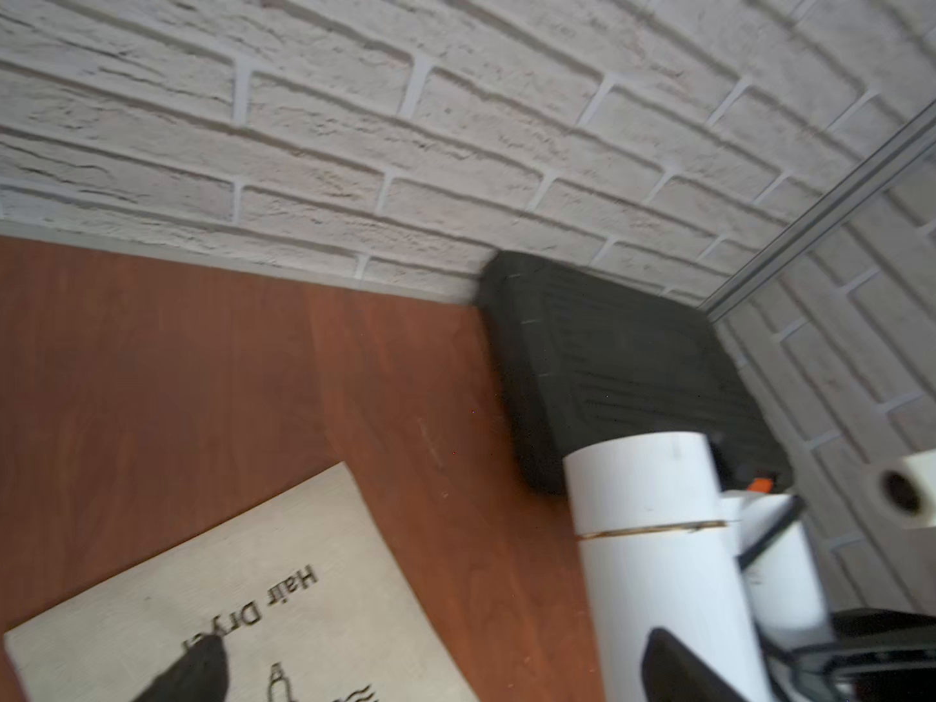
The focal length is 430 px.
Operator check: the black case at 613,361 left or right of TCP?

right

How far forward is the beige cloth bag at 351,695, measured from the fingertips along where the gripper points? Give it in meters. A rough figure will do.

~0.11 m

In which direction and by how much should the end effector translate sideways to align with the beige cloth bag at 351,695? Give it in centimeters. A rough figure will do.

left 6 cm

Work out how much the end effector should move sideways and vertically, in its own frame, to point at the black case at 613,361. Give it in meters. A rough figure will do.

right 0.20 m and down 0.10 m

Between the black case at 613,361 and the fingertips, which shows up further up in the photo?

the black case at 613,361

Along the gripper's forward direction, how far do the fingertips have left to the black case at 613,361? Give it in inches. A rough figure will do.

~15 in

